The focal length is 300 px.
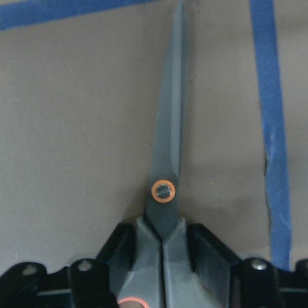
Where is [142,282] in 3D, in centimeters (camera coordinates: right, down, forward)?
(-0.5, 5.8, 13.3)

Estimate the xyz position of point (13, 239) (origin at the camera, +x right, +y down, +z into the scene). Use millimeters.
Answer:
(-73, 44, 151)

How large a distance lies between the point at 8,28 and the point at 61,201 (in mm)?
86

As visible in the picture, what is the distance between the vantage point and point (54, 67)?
136mm

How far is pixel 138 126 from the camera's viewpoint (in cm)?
14.2

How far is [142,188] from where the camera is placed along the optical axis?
148mm

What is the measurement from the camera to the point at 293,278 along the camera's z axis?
0.336ft

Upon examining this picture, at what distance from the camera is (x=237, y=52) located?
0.138 m

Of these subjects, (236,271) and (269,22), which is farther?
(269,22)

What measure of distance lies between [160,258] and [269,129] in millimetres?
80

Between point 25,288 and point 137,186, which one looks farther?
point 137,186

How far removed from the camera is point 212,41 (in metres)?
0.137

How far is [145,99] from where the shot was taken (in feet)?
0.459

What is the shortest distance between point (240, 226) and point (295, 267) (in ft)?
0.163

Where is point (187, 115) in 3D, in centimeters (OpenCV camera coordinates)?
(1.6, -1.8, 14.2)

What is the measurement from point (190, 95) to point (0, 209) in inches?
4.36

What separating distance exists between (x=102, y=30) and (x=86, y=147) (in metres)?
0.055

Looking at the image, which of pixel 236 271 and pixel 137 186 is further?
pixel 137 186

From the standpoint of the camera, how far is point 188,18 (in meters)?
0.135

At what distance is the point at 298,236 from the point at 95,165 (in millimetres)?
108

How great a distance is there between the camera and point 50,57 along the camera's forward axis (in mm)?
136
